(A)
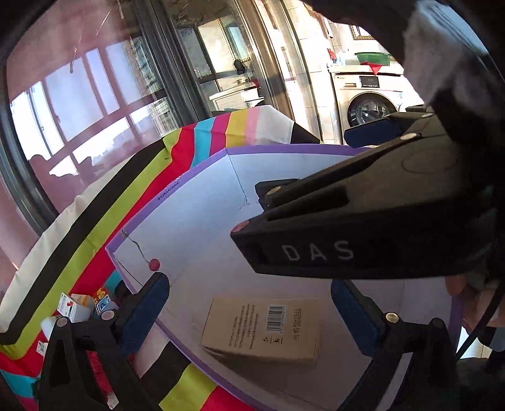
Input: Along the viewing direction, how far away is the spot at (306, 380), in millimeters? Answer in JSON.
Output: {"value_mm": 125}
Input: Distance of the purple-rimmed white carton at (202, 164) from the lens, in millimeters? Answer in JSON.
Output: {"value_mm": 286}
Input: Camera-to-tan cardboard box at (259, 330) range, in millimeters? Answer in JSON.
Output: {"value_mm": 134}
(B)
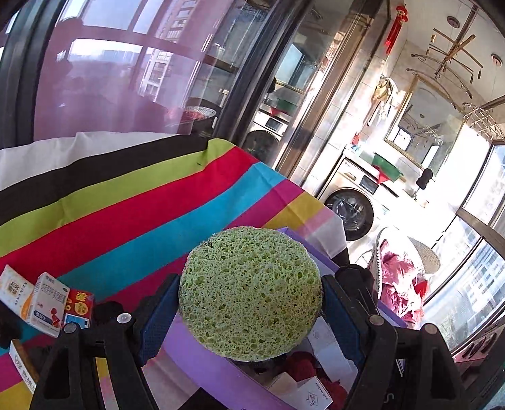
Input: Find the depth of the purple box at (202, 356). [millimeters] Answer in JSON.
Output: {"value_mm": 143}
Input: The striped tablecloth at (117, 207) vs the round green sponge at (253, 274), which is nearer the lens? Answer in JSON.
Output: {"value": "round green sponge"}
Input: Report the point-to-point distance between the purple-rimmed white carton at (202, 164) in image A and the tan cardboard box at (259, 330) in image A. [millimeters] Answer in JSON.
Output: {"value_mm": 242}
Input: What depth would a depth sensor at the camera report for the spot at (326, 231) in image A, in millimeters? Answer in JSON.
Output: {"value_mm": 44}
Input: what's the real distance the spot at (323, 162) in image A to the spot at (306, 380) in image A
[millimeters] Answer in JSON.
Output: {"value_mm": 243}
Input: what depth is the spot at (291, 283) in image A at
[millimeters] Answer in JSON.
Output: {"value_mm": 215}
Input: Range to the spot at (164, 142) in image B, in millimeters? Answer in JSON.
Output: {"value_mm": 331}
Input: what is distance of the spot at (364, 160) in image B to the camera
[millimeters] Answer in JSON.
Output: {"value_mm": 1784}
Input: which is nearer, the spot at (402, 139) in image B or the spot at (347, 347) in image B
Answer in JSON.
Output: {"value": "spot at (347, 347) in image B"}
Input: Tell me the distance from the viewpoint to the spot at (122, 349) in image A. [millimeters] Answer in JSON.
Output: {"value_mm": 50}
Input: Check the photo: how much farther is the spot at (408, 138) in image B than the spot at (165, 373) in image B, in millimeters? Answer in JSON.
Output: {"value_mm": 1575}
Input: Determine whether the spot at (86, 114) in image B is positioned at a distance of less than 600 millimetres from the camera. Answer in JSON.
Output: {"value": true}
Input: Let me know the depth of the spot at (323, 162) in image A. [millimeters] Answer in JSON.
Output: {"value_mm": 224}
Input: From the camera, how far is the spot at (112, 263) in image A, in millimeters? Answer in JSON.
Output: {"value_mm": 333}
